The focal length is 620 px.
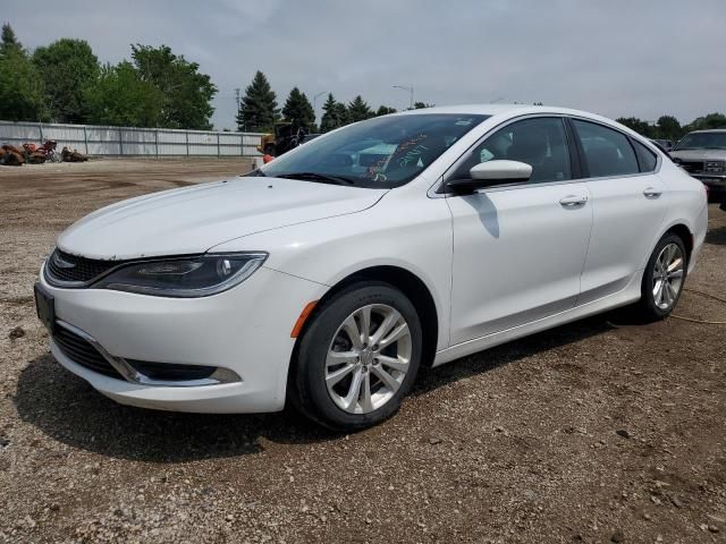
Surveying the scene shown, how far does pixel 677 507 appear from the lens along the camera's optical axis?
8.02ft

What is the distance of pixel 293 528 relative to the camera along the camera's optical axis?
226 cm

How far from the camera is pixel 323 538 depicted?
7.27ft

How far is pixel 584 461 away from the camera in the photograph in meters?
2.76

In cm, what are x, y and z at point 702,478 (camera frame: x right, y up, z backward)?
(145, -88, -264)

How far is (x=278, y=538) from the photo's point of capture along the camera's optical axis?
7.23ft

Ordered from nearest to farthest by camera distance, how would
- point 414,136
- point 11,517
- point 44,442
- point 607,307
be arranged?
point 11,517, point 44,442, point 414,136, point 607,307

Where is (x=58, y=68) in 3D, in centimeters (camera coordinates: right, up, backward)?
(-3789, 2533, -7712)

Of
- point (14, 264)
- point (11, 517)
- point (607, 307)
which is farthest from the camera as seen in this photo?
point (14, 264)

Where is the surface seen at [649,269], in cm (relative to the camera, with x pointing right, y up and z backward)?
(206, 2, -445)

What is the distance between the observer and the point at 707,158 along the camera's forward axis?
1267 cm

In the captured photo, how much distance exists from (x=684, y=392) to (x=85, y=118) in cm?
7840

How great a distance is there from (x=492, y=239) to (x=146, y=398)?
186 centimetres

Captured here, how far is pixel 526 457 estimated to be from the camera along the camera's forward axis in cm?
279

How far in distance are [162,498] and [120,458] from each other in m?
0.38

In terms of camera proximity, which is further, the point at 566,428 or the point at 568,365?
the point at 568,365

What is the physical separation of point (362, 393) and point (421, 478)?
1.61 feet

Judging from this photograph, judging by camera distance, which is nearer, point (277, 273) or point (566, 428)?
point (277, 273)

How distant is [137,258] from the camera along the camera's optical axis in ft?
8.27

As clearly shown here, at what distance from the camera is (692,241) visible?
15.8 feet

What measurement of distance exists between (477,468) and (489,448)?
0.20 meters

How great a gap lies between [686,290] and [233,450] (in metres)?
4.79

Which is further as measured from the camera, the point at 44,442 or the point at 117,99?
the point at 117,99
